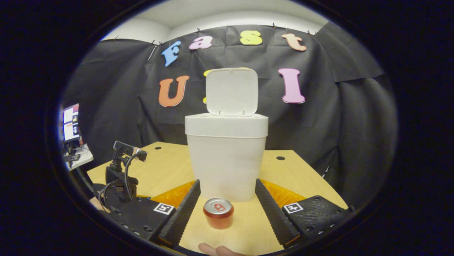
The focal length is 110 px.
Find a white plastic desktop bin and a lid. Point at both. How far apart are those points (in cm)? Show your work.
White plastic desktop bin: pixel (226, 132), depth: about 22.8 cm
Lid: pixel (232, 83), depth: about 37.3 cm
Difference across the image: about 20.0 cm
Depth difference = 37.3 - 22.8 = 14.5 cm
Total distance = sqrt(difference across the image^2 + depth difference^2) = sqrt(20.0^2 + 14.5^2) = 24.7 cm
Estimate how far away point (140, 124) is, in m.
0.887
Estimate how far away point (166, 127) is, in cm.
87.0
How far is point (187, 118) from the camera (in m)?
0.238
